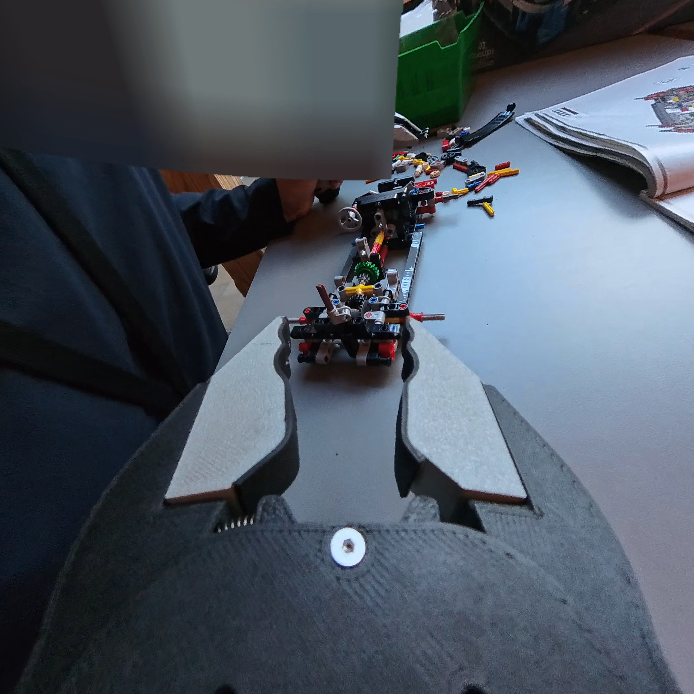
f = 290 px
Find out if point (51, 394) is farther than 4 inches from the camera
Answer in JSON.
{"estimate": true}
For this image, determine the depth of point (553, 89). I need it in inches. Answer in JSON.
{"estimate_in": 16.9}
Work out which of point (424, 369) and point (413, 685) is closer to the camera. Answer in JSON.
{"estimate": "point (413, 685)"}
